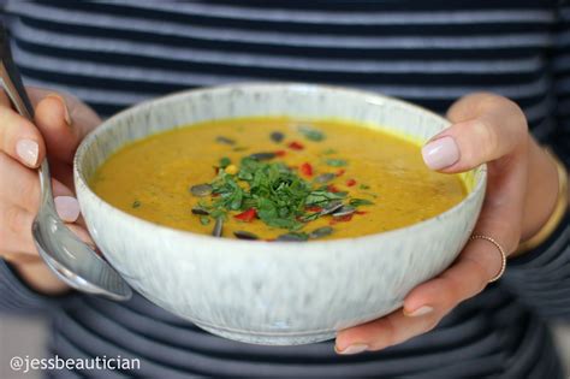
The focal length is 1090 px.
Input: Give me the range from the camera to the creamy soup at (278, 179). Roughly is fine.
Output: 18 inches
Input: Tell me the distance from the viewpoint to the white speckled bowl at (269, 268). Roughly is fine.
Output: 15 inches
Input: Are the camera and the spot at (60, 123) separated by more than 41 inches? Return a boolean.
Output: False
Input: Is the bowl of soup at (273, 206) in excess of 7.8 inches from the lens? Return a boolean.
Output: True
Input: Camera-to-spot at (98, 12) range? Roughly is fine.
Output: 23 inches
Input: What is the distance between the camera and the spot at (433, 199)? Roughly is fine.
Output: 18 inches
